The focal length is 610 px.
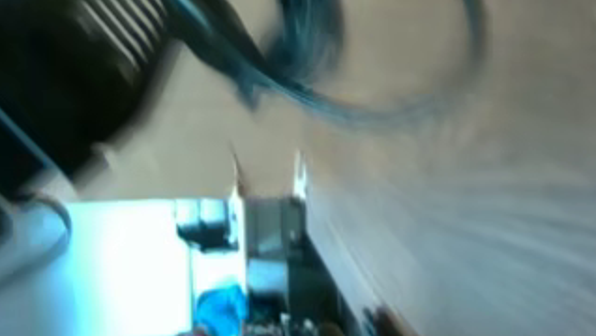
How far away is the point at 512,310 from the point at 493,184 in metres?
0.07

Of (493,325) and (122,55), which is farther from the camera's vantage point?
(493,325)

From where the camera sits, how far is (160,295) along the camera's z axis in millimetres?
3666

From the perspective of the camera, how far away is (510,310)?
34.9cm

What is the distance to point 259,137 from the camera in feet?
3.19

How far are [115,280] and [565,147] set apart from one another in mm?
3587

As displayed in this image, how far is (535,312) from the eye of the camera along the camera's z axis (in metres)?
0.32

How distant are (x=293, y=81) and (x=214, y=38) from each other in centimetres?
3.9

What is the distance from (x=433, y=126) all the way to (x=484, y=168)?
7.9cm

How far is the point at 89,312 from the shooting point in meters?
3.61

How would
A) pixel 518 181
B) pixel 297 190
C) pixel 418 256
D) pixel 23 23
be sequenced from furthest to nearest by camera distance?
1. pixel 297 190
2. pixel 418 256
3. pixel 518 181
4. pixel 23 23

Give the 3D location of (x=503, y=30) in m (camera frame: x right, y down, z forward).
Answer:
(0.116, -0.077, 0.336)

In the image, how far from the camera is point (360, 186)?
64.1cm

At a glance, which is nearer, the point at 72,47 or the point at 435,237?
the point at 72,47

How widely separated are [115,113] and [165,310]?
3652 millimetres

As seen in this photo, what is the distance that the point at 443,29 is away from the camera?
1.365 ft

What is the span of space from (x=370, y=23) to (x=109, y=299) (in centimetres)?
337.6

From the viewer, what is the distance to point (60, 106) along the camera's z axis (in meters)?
0.20

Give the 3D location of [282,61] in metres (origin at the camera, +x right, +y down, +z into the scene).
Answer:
(-0.006, -0.039, 0.221)

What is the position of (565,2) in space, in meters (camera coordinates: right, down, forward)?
(0.125, -0.077, 0.278)

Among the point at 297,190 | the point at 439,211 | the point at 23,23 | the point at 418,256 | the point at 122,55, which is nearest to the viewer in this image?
the point at 23,23

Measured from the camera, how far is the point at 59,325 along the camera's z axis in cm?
359.6
